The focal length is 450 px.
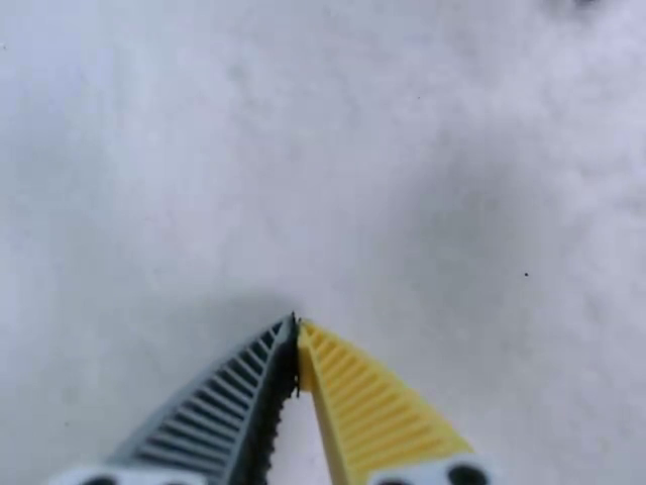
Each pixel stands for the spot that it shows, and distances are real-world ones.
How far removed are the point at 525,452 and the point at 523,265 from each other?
55 millimetres

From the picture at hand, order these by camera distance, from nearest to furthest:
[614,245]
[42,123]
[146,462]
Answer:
[146,462] → [614,245] → [42,123]

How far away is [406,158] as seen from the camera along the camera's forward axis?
0.155 metres

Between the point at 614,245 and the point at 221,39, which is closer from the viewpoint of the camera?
the point at 614,245

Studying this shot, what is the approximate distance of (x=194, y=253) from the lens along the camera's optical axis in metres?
0.151

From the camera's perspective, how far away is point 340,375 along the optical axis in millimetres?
103

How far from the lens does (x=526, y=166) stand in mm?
152

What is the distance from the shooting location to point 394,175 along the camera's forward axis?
0.154 metres

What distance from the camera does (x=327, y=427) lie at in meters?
0.094

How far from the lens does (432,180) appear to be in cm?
15.3

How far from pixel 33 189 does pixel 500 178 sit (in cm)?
16.0

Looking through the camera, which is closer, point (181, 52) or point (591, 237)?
point (591, 237)

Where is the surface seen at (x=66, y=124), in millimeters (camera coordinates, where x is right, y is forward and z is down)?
(-93, 165, -43)

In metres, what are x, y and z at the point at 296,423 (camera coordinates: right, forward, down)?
(-0.009, 0.138, 0.054)

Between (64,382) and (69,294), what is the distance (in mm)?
28

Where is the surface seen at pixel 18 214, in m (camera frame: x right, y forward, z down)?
(-0.105, 0.158, -0.010)

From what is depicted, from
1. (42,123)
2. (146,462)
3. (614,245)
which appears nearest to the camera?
(146,462)

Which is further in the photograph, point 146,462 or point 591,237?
point 591,237

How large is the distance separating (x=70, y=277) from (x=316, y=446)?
0.097 m

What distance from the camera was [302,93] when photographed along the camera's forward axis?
162 millimetres

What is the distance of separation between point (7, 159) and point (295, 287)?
0.373 ft

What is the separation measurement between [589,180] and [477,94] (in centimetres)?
4.7

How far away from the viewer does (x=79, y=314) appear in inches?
5.85
